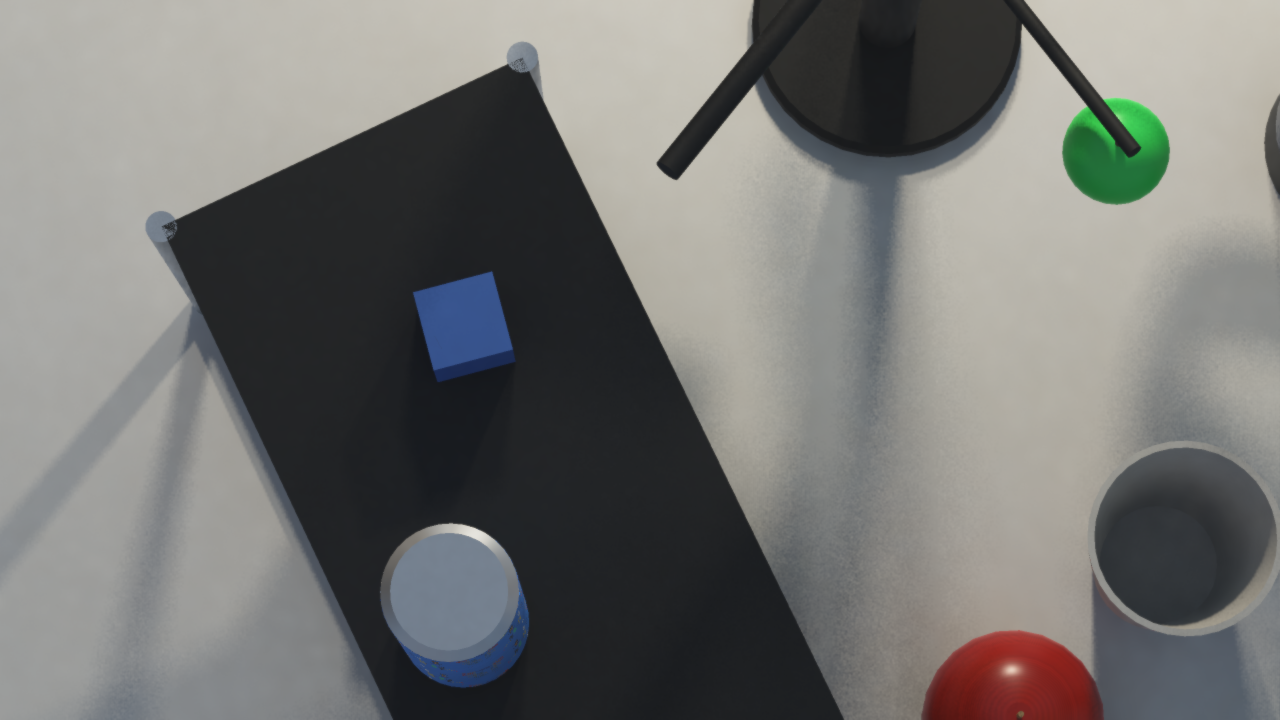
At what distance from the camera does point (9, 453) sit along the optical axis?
203.3 cm

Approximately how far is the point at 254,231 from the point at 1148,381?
43.8 centimetres

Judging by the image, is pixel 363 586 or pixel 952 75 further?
pixel 952 75

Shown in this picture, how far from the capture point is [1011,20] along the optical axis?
204.7 cm

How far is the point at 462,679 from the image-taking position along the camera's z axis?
5.837 feet

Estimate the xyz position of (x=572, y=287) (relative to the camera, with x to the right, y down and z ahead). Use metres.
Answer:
(-0.028, -0.030, 1.848)

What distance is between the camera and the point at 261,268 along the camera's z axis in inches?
72.84

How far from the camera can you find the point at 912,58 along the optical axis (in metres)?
2.044

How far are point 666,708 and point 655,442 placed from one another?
0.361ft

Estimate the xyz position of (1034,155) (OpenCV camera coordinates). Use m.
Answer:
(0.182, -0.094, 2.051)

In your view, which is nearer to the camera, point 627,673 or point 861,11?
point 627,673

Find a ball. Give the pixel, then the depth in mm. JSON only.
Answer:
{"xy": [1108, 160], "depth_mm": 1761}

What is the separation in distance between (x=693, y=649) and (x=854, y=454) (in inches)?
9.13

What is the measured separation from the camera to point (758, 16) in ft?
6.718

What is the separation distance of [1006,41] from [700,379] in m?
0.210

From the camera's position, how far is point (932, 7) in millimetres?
2048

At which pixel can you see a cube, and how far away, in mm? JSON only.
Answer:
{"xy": [464, 326], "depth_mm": 1812}

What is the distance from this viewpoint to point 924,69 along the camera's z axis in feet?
6.704
